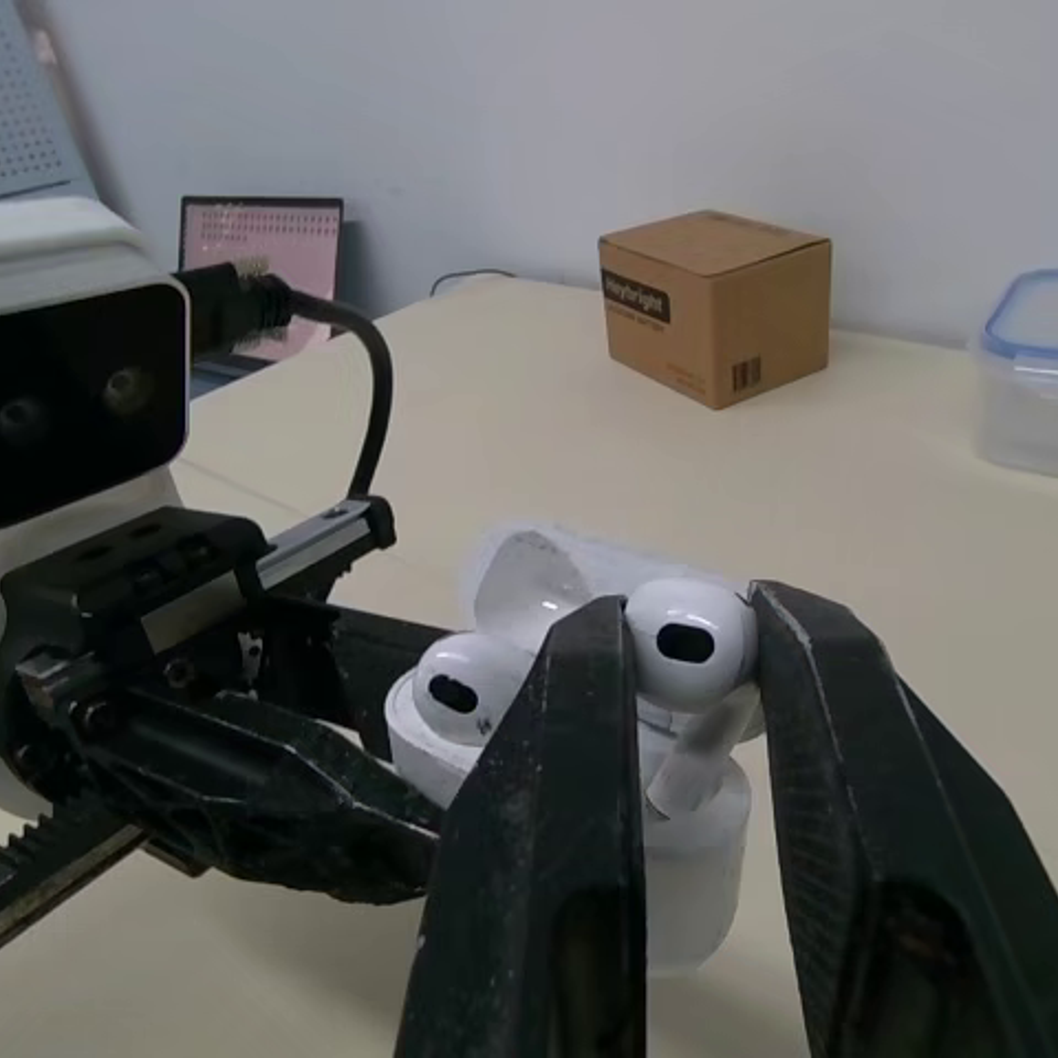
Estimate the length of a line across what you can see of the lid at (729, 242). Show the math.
True size ≈ 15.0 cm
Opposite edges: (607, 242), (818, 242)
Size in the image = 818 - 607 = 211 px
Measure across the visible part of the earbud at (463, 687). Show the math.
True size ≈ 1.4 cm
Opposite edges: (440, 735), (489, 636)
Size in the image = √((489 - 440)² + (735 - 636)²) = 110 px
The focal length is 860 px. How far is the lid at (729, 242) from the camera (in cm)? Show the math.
Distance = focal length · true size / size in the image = 860 · 15.0 / 211 = 61.1 cm
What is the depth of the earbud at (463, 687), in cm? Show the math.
Distance = focal length · true size / size in the image = 860 · 1.4 / 110 = 10.9 cm
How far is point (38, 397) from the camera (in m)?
0.135
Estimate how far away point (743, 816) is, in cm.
10.8
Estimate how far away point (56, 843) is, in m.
0.131
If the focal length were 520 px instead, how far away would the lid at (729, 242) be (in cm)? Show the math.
Distance = focal length · true size / size in the image = 520 · 15.0 / 211 = 37.0 cm
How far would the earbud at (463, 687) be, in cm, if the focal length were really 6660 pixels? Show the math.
Distance = focal length · true size / size in the image = 6660 · 1.4 / 110 = 84.8 cm
